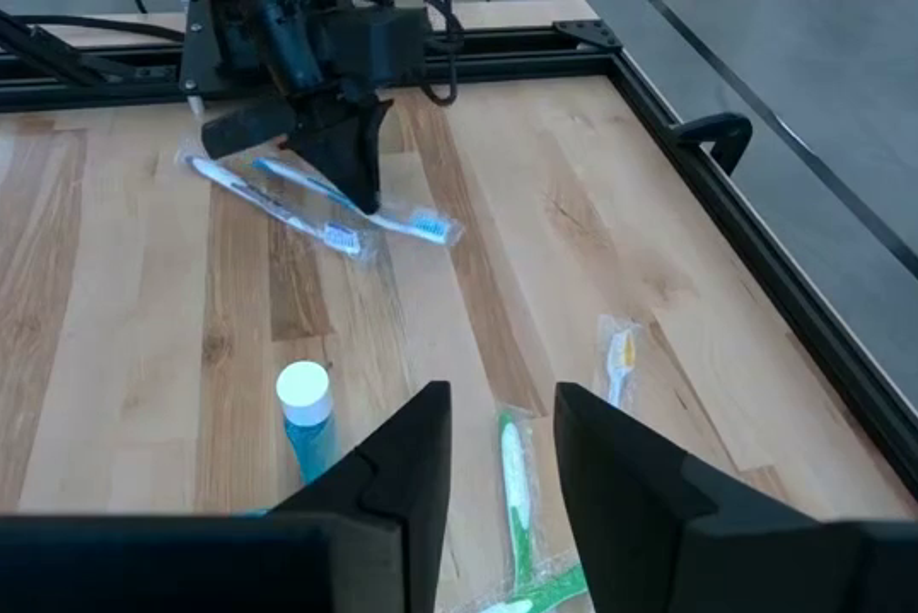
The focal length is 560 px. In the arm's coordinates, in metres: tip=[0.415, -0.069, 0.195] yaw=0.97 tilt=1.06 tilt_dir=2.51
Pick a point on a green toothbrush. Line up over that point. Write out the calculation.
Green toothbrush: at (511, 496)
Spot straight below the gripper: below the image
Gap right in the image ≈ 0.035 m
Gap up in the image ≈ 0.060 m
Image right, in the arm's axes = (cos(yaw), sin(yaw)) = (cos(0.97), sin(0.97)) = (0.565, 0.825)
Image up, in the arm's axes = (-sin(yaw), cos(yaw)) = (-0.825, 0.565)
Move = gap right × image right + gap up × image up = 0.035 × (0.565, 0.825) + 0.060 × (-0.825, 0.565) = (-0.030, 0.063) m
Target = tip + move = (0.415, -0.069) + (-0.030, 0.063) = (0.385, -0.006) m
Distance to move = √((-0.030)² + 0.063²) = 0.070 m
Lined up already (within 0.02 m)? 0.070 ≥ 0.02, so no
